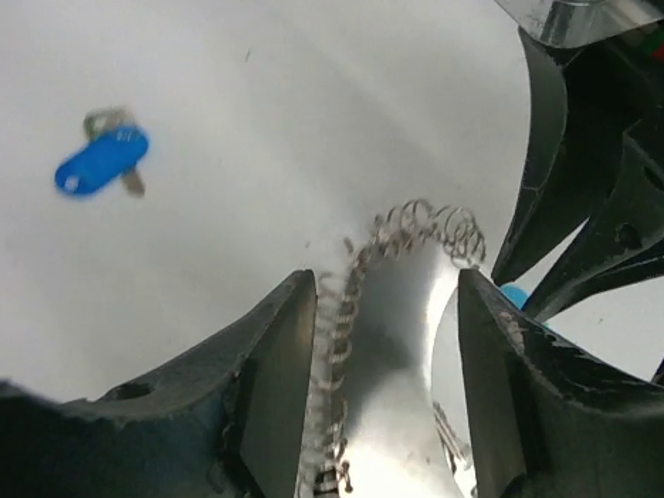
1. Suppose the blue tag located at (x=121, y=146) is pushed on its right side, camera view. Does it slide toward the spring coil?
no
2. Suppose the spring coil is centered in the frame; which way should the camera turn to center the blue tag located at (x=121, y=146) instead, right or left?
left
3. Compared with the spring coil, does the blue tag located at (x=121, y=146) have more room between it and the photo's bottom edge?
yes
